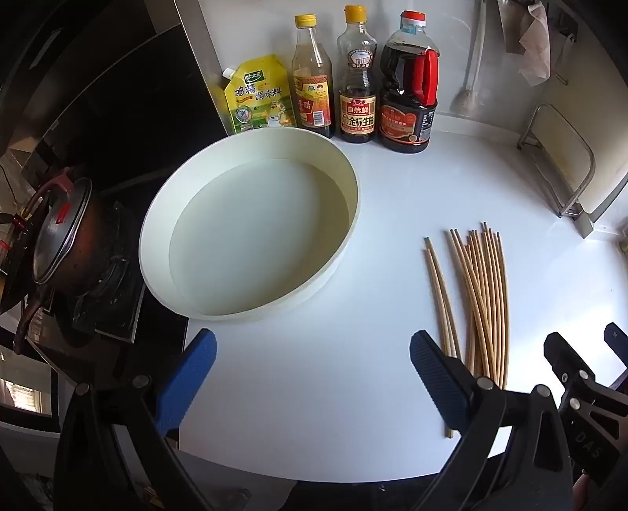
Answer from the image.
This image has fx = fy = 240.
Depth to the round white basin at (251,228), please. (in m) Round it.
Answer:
I'd say 0.31 metres.
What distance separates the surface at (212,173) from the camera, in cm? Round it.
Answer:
Maybe 36 centimetres.
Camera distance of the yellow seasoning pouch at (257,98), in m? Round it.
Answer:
It's about 0.37 metres away.
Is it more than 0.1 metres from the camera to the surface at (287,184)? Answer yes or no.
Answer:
Yes.
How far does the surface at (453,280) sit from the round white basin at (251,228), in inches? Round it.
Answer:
11 inches or so.
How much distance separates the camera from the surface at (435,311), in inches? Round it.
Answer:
Its depth is about 10 inches.
